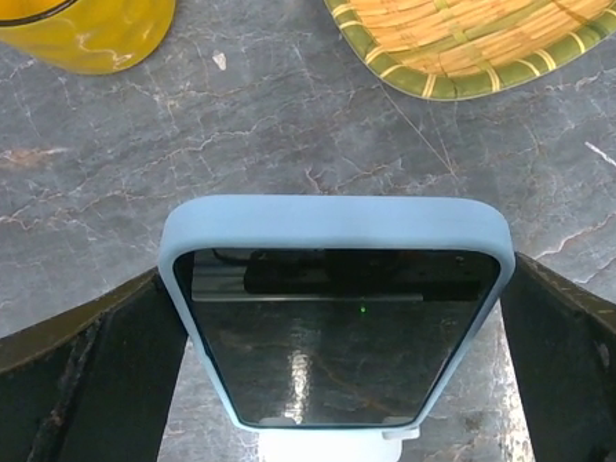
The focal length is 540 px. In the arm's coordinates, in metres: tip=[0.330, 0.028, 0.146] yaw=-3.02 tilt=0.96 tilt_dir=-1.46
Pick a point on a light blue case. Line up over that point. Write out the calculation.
Light blue case: at (214, 222)
Spot straight below the gripper: (346, 265)
Offset right in the image ≈ -0.026 m
Offset up in the image ≈ 0.011 m
Image right, in the arm's axes = (cos(yaw), sin(yaw)) = (cos(-3.02), sin(-3.02)) = (-0.993, -0.121)
Image up, in the arm's axes = (-sin(yaw), cos(yaw)) = (0.121, -0.993)
Move = offset right × image right + offset up × image up = -0.026 × (-0.993, -0.121) + 0.011 × (0.121, -0.993) = (0.027, -0.008) m
New position = tip + move = (0.330, 0.028) + (0.027, -0.008) = (0.357, 0.020) m
Length of the move = √(0.027² + (-0.008)²) = 0.028 m
Lined up before the move (within 0.02 m)? 0.028 ≥ 0.02, so no
